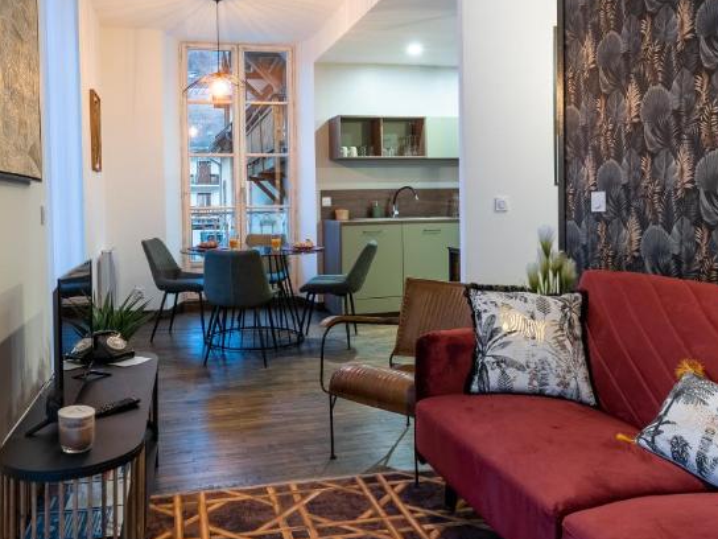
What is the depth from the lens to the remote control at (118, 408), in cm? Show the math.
Opposite edges: (95, 414), (140, 400)
Actual span parallel to the image plane ≈ 16.5 cm
Apparent span = √((140 − 95)² + (414 − 400)²) = 47 px
Focal length ≈ 620 px
Distance = focal length × actual span / apparent span = 620 × 16.5 / 47 = 217.7 cm
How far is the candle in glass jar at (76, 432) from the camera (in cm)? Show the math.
Opposite edges: (75, 404), (75, 454)
Actual span parallel to the image plane ≈ 14.8 cm
Apparent span = 454 − 404 = 50 px
Distance = focal length × actual span / apparent span = 620 × 14.8 / 50 = 183.5 cm
